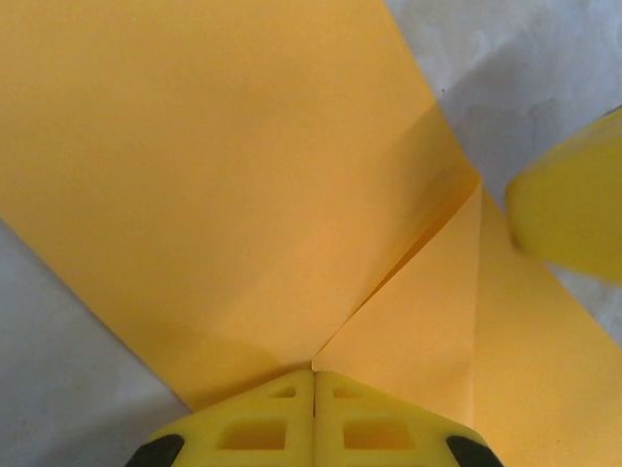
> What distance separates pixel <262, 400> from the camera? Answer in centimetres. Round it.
Approximately 8 centimeters.
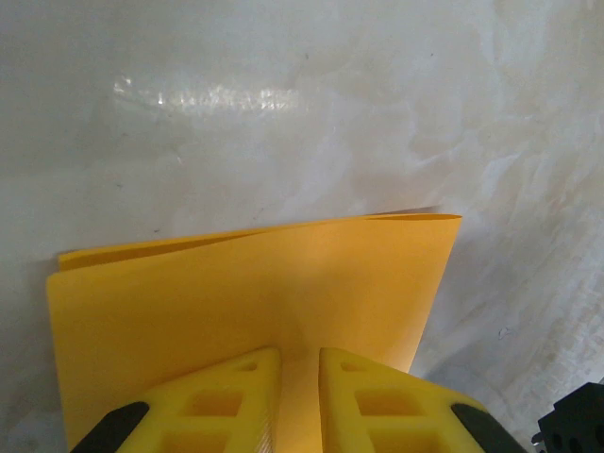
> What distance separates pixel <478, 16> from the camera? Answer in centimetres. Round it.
Approximately 9 centimeters.
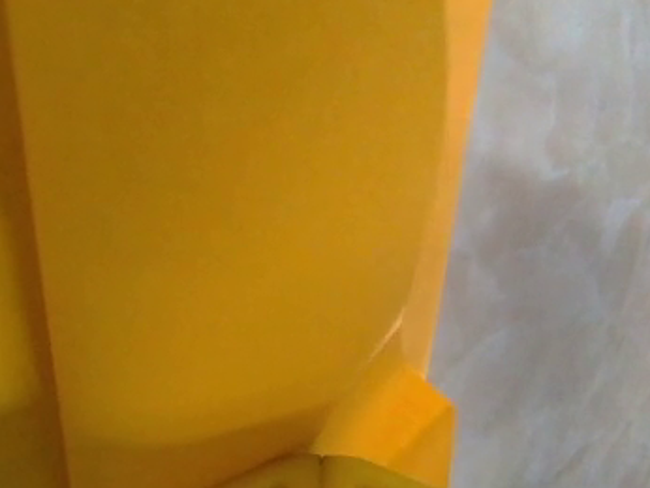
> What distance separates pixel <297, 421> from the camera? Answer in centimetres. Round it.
Approximately 9 centimeters.
